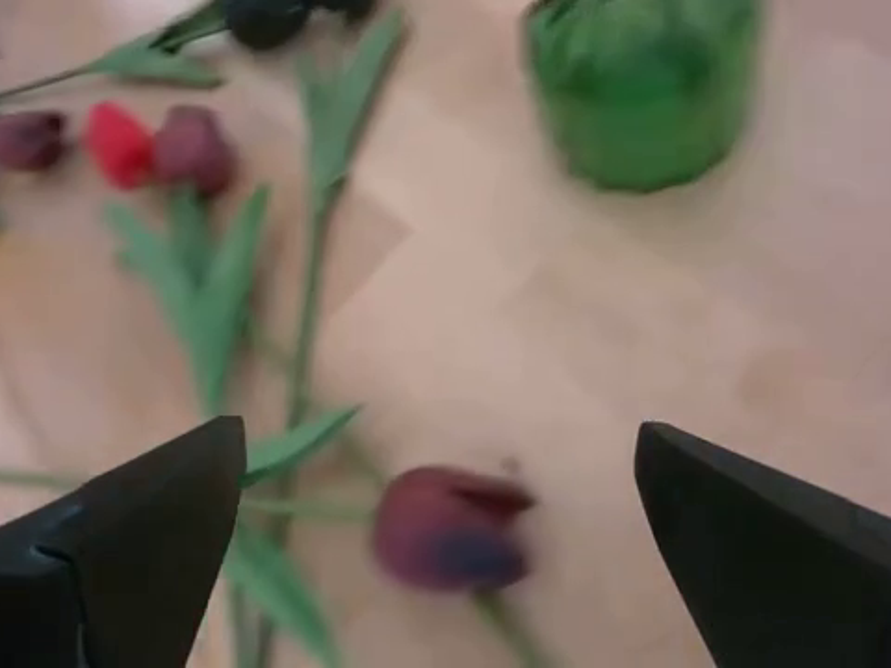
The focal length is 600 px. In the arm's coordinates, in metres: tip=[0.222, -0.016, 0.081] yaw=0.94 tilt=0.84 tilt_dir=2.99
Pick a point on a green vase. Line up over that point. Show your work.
Green vase: pixel (645, 67)
Going straight down, the gripper lands at: (552, 488)
Error right in the image ≈ 0.044 m
Error up in the image ≈ 0.102 m
Image right, in the arm's axes = (cos(yaw), sin(yaw)) = (cos(0.94), sin(0.94)) = (0.590, 0.808)
Image up, in the arm's axes = (-sin(yaw), cos(yaw)) = (-0.808, 0.590)
Move = error right × image right + error up × image up = 0.044 × (0.590, 0.808) + 0.102 × (-0.808, 0.590) = (-0.056, 0.096) m
Goal = tip + move = (0.222, -0.016) + (-0.056, 0.096) = (0.166, 0.080) m
Length of the move = √((-0.056)² + 0.096²) = 0.111 m
Lined up already (within 0.02 m)? 0.111 ≥ 0.02, so no
